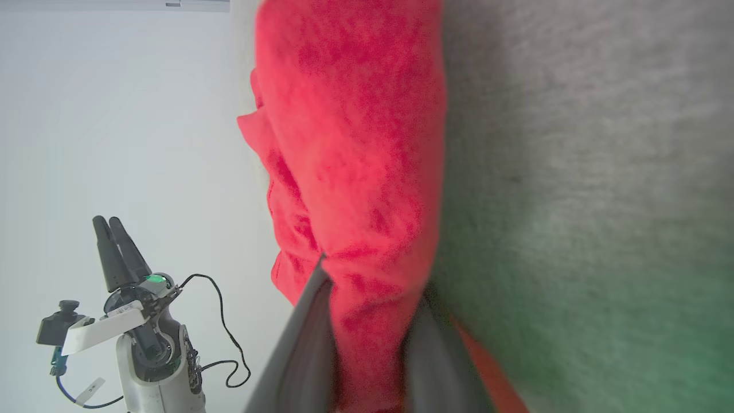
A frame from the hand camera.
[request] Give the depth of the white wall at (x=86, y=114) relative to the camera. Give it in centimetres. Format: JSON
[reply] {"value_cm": 66.3}
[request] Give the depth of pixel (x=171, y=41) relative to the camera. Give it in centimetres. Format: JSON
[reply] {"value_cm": 73.1}
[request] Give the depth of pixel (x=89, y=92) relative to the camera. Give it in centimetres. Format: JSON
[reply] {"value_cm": 65.9}
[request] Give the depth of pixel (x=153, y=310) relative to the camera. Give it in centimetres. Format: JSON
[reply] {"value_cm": 29.7}
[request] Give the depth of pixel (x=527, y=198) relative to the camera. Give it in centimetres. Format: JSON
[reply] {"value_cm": 7.1}
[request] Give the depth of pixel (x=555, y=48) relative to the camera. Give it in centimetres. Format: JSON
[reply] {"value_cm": 5.7}
